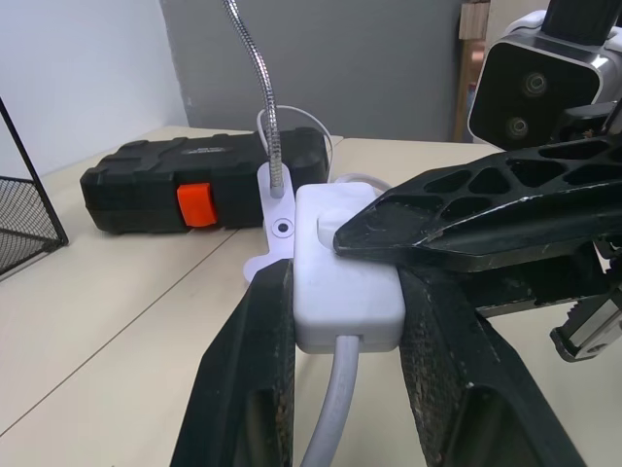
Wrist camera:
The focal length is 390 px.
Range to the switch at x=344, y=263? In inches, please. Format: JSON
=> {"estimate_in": 3.5}
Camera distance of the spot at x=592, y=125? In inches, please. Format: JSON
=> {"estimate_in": 4.3}
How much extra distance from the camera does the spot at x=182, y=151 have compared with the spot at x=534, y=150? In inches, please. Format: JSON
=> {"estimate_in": 12.4}
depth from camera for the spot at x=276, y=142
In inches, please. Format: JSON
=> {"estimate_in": 11.3}
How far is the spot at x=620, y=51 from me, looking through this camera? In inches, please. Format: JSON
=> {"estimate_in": 4.7}
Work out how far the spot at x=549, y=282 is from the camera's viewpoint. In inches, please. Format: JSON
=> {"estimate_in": 4.0}
